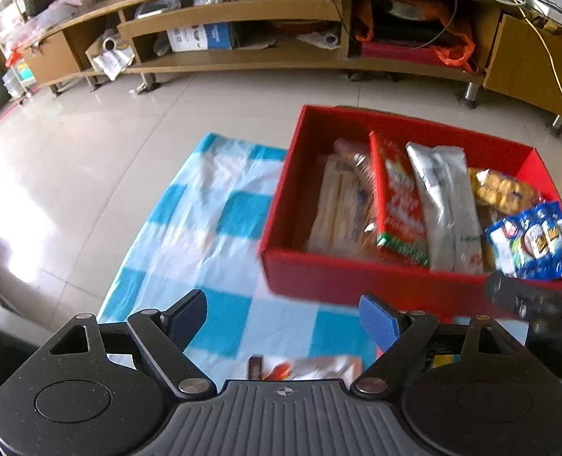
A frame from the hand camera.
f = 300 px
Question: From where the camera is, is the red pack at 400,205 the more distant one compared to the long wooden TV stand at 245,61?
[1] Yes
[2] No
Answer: [2] No

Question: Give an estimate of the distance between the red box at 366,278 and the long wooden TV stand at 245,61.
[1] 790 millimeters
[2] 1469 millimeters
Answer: [1] 790 millimeters

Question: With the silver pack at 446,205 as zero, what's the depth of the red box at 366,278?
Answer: -35 millimeters

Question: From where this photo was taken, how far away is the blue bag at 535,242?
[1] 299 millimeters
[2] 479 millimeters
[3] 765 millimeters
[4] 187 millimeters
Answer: [4] 187 millimeters

